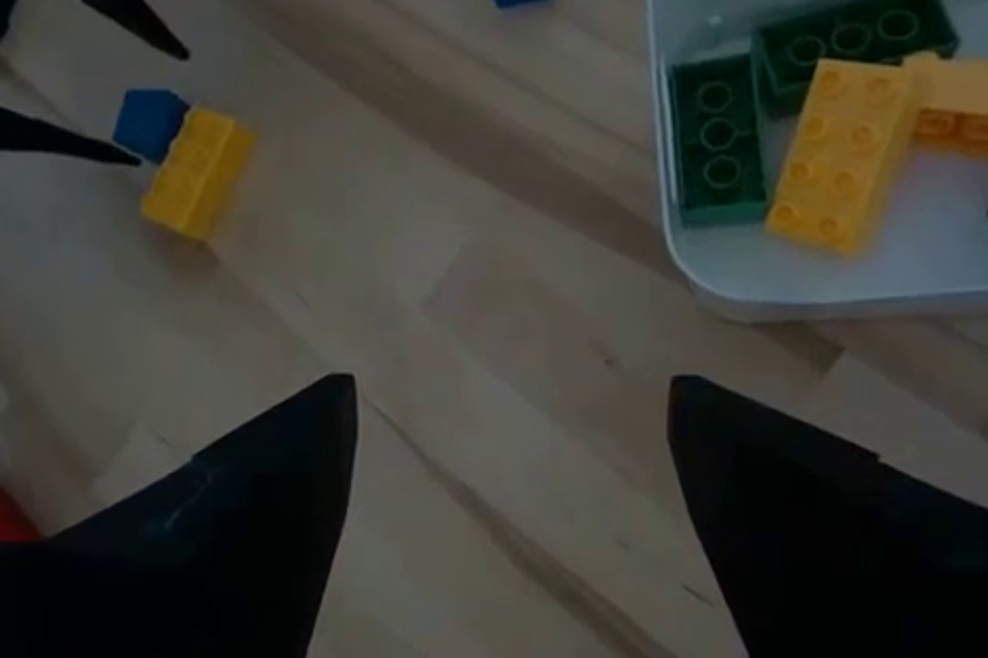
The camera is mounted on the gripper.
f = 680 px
1. If I crop a thin strip at a time from the left side, which of the yellow brick located at x=856, y=122 or the small yellow block located at x=211, y=146 stays in the picture longer?
[A] the yellow brick
[B] the small yellow block
A
2. After turning this image 90 degrees to the right, is the small yellow block located at x=211, y=146 in the top or bottom half?
[A] bottom
[B] top
B
